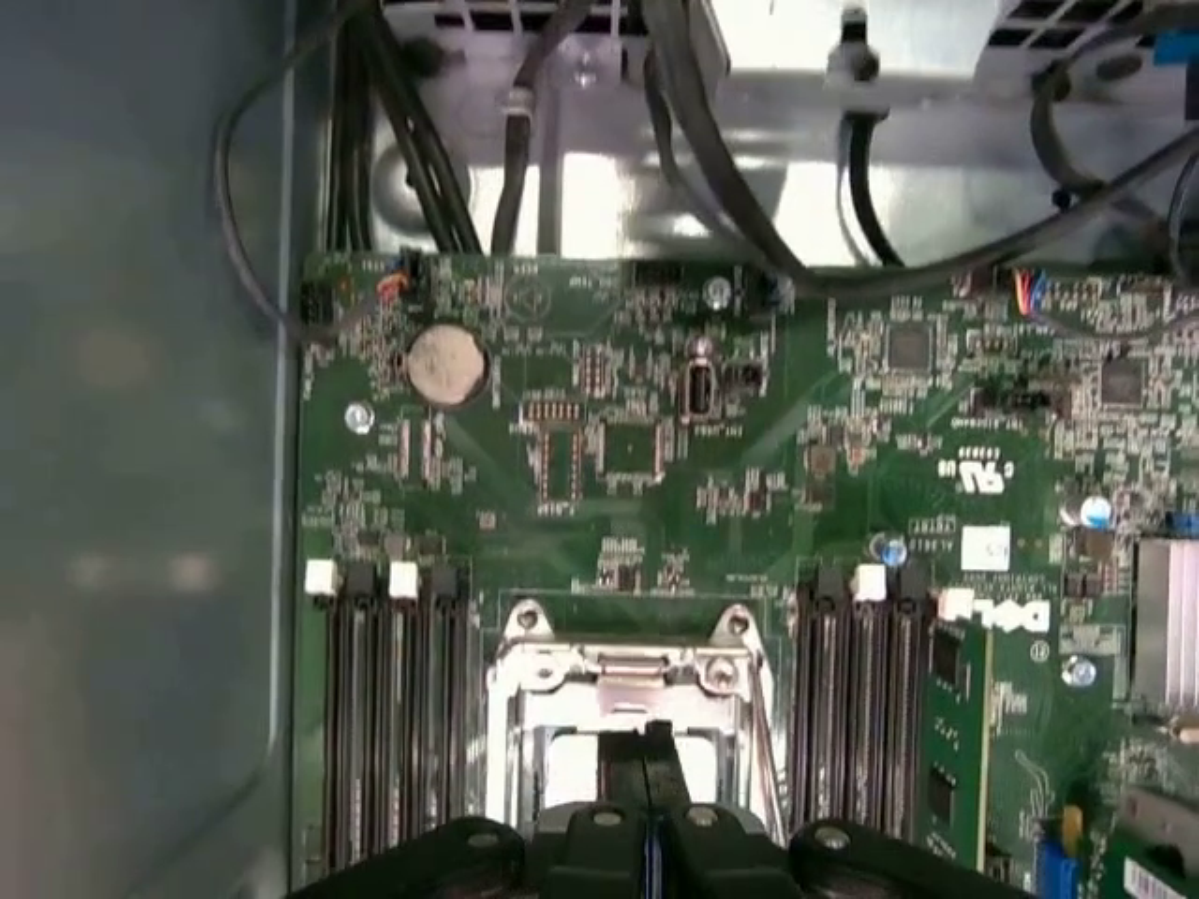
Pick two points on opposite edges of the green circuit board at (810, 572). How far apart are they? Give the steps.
Real size: about 22.6 cm
Endpoints: (296, 549), (1134, 587)
Apparent size = sqrt((1134 - 296)^2 + (587 - 549)^2) = 839 px
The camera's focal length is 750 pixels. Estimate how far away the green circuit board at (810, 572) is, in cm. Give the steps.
Depth = focal length * real size / apparent size = 750 * 22.6 / 839 = 20.2 cm
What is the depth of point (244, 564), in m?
0.176
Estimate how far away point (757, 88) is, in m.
0.120
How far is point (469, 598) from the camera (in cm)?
19.8
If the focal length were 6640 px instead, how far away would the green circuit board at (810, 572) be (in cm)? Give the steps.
Depth = focal length * real size / apparent size = 6640 * 22.6 / 839 = 178.9 cm
